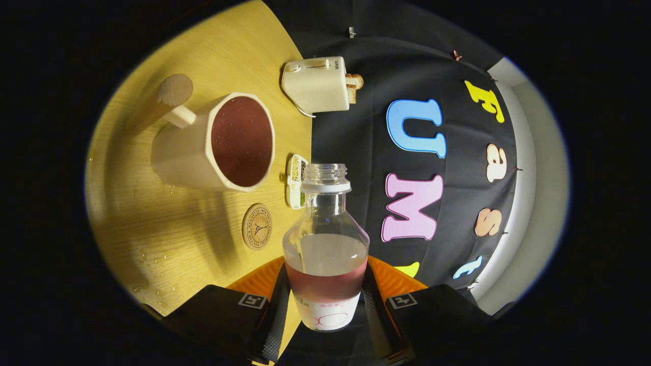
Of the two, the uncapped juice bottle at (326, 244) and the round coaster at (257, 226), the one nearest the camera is the uncapped juice bottle.
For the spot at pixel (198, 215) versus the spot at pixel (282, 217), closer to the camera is the spot at pixel (198, 215).
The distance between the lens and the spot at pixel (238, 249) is 19.2cm.
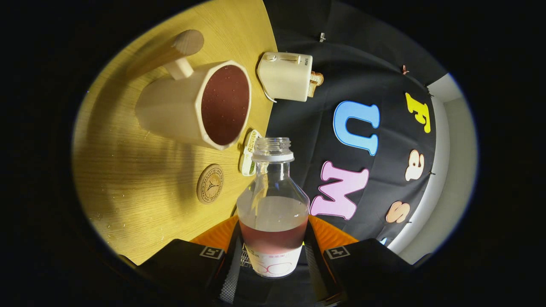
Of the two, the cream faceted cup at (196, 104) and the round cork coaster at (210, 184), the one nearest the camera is the cream faceted cup.
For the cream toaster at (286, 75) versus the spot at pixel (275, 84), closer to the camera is the cream toaster at (286, 75).
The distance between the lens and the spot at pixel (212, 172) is 22.8cm.
